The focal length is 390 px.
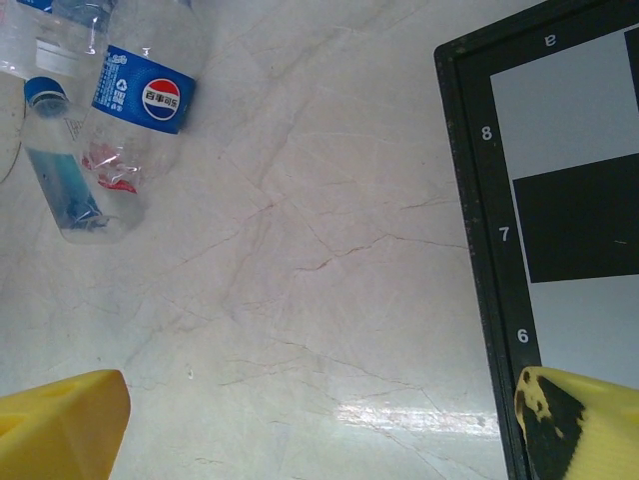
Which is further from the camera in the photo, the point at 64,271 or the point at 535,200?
the point at 64,271

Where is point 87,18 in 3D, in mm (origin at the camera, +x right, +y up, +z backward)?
(-178, 174, -304)

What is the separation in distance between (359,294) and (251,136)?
0.128 m

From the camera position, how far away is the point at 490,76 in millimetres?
148

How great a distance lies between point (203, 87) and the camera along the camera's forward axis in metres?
0.287

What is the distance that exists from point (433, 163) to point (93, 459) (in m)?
0.184

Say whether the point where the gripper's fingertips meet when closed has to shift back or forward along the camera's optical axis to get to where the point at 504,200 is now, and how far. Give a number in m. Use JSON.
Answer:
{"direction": "forward", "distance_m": 0.056}

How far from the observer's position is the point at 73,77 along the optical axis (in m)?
0.334

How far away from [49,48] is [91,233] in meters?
0.153

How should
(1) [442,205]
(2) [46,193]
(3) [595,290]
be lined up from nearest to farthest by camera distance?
(3) [595,290] < (1) [442,205] < (2) [46,193]

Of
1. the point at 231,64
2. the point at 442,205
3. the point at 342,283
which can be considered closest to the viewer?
the point at 442,205

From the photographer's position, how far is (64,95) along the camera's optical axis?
1.162 feet

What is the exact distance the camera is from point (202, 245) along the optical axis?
299 mm

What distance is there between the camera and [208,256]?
0.296 meters

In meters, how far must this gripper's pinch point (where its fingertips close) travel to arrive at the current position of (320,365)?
0.162

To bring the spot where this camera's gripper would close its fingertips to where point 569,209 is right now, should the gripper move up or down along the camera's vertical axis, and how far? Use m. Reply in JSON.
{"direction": "up", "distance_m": 0.046}

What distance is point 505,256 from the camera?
15.0cm

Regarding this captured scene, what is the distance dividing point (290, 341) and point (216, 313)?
6.9cm

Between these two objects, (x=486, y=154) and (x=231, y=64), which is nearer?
(x=486, y=154)

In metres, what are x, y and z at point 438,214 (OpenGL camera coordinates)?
(0.064, 0.014, -0.203)

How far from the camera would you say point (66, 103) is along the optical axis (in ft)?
1.136

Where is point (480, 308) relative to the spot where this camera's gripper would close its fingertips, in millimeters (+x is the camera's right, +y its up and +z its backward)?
(65, 8, -64)

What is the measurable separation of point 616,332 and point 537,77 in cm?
9.4

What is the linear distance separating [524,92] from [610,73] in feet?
0.083

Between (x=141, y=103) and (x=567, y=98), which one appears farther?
(x=141, y=103)

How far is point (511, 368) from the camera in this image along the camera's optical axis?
5.98 inches

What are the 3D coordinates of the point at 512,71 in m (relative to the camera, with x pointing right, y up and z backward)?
(0.073, 0.063, -0.144)
